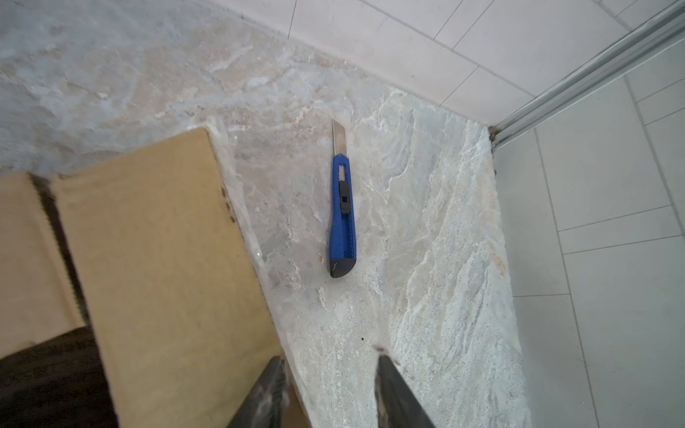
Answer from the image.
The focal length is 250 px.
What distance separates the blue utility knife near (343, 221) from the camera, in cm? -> 32.0
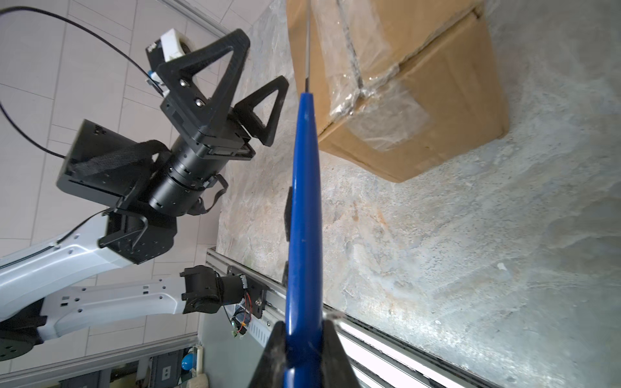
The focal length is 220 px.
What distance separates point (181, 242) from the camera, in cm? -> 75.1
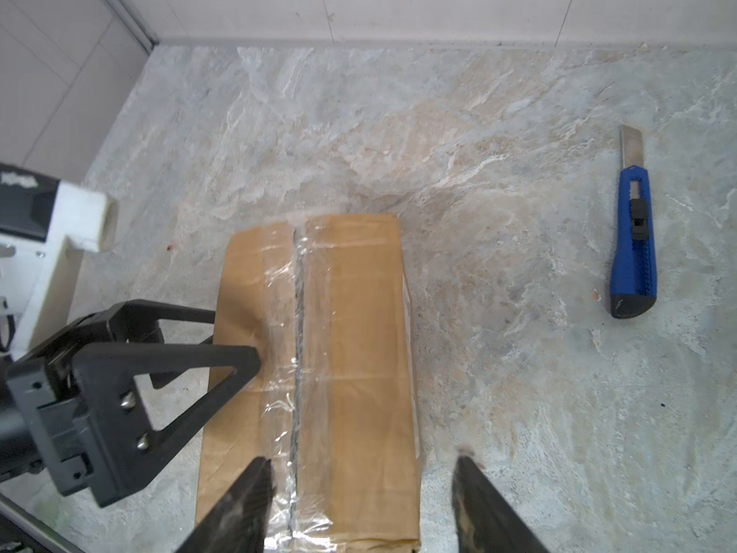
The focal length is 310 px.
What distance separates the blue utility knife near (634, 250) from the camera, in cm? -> 31.9
